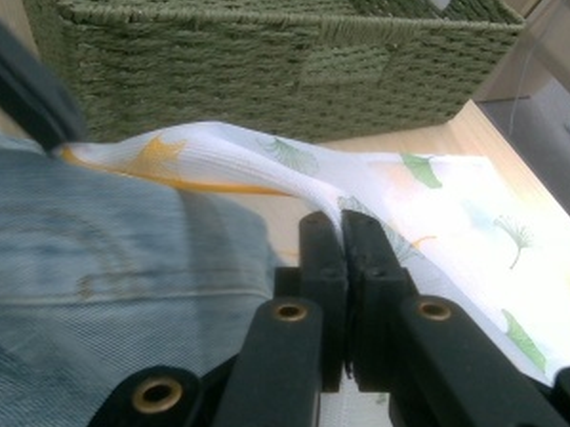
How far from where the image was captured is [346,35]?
283mm

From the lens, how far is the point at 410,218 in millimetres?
360

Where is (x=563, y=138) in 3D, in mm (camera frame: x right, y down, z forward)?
(1515, -410, 2198)

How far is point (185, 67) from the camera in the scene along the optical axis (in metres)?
0.246

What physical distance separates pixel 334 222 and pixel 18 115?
0.104 metres

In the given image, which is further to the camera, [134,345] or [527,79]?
[527,79]

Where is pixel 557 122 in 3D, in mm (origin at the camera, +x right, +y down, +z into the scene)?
(1533, -509, 2273)

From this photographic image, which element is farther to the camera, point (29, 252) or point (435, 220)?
point (435, 220)

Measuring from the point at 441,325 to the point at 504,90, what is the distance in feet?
7.655

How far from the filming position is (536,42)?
1555 mm

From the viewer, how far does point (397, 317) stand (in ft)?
0.230

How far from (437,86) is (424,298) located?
1.228ft

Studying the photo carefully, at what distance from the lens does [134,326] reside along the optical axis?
0.154 metres

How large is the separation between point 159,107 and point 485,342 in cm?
24.4

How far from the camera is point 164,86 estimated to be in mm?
251

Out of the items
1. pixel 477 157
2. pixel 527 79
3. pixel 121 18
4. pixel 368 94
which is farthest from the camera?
pixel 527 79

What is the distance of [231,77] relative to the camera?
0.268 meters

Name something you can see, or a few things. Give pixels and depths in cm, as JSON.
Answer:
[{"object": "denim", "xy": [37, 244], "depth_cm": 15.8}]
